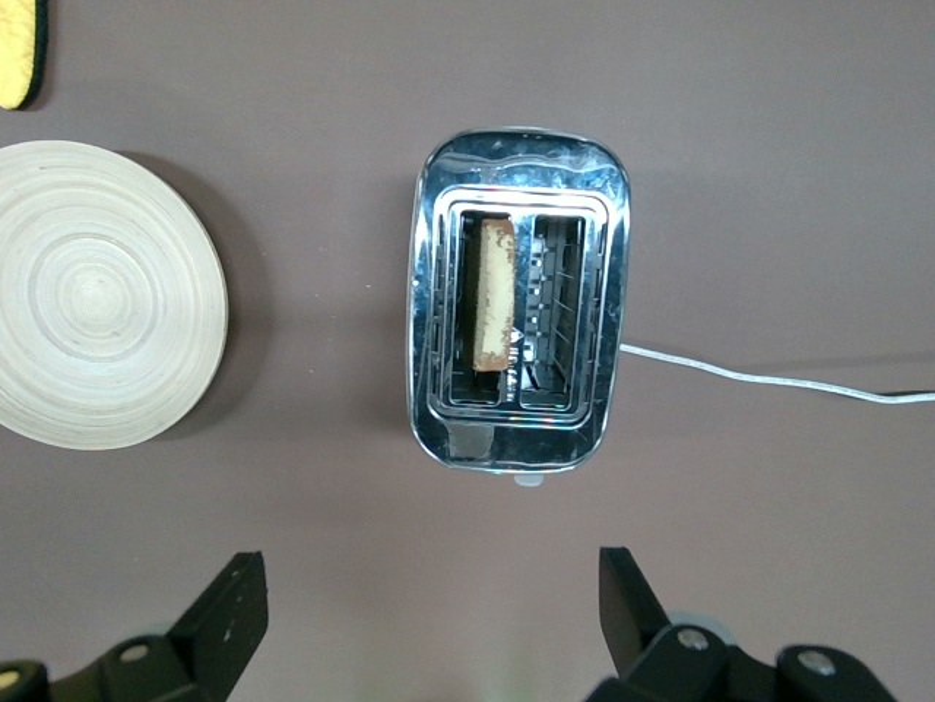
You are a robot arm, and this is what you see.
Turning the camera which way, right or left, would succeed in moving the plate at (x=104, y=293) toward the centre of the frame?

left

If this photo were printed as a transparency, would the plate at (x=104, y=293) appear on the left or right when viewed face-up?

left

